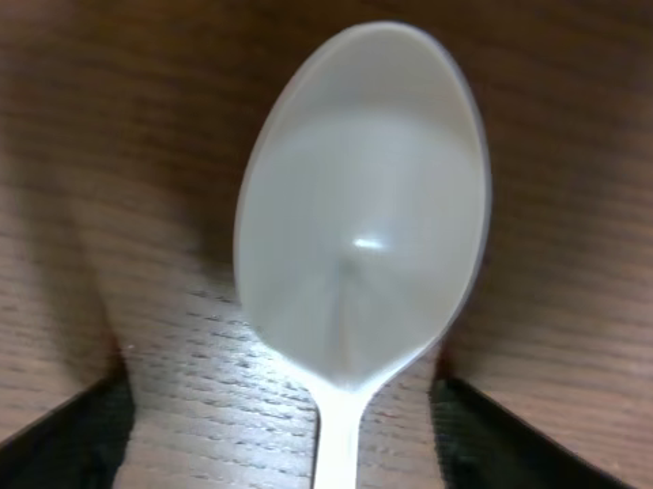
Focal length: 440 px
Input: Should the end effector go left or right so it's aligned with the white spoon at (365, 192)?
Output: Right, I think.
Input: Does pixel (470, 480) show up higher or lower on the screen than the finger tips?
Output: In the camera image, pixel (470, 480) appears lower than the finger tips.
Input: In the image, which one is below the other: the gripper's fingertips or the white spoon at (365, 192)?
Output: The gripper's fingertips appear below the white spoon at (365, 192) in the image.
